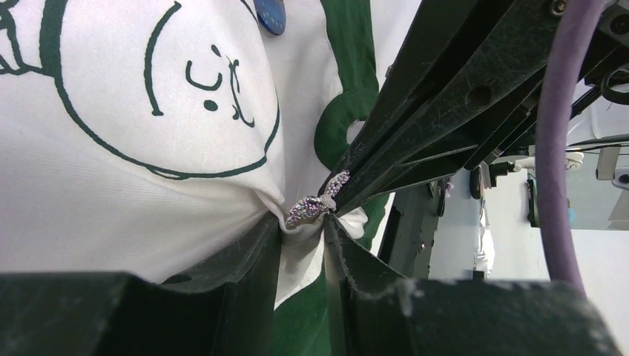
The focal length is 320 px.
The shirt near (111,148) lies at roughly eleven centimetres from the camera.
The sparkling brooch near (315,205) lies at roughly fifteen centimetres from the camera.
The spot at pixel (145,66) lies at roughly twelve centimetres from the camera.
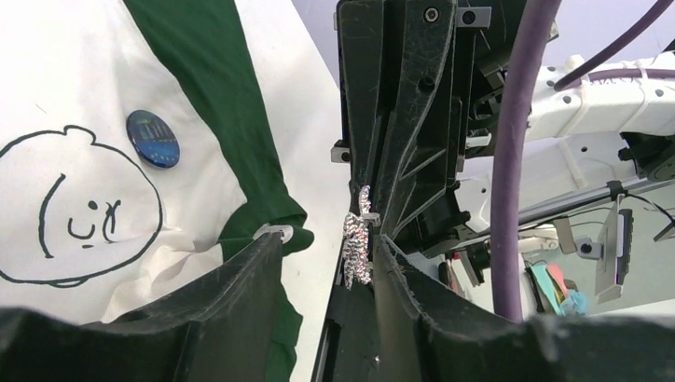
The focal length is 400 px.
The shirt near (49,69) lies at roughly twenty-three centimetres from the camera.
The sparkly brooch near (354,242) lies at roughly sixteen centimetres from the camera.
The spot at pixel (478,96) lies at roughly thirty-one centimetres from the camera.
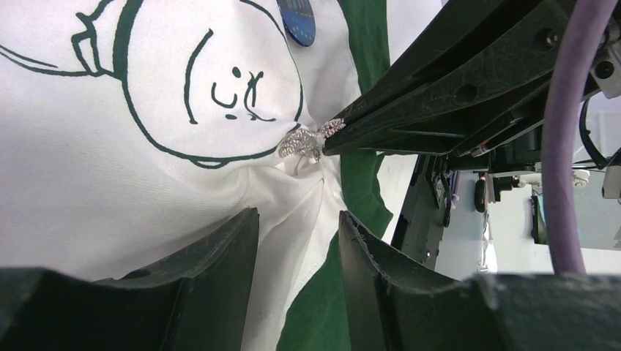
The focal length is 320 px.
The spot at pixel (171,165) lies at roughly thirteen centimetres from the camera.
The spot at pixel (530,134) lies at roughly forty-two centimetres from the camera.
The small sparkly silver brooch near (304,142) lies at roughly nineteen centimetres from the camera.
